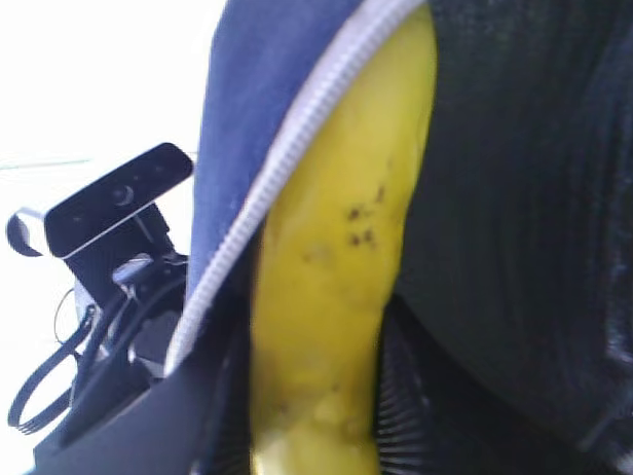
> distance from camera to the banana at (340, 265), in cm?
Close to 8.6 centimetres.
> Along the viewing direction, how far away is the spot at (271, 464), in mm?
Looks like 97 millimetres.
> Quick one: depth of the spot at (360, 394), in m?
Depth: 0.097 metres.
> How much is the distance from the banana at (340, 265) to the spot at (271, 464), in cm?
4.1 centimetres
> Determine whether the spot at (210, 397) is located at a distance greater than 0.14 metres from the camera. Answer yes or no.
No
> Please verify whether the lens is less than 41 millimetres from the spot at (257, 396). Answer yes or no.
No
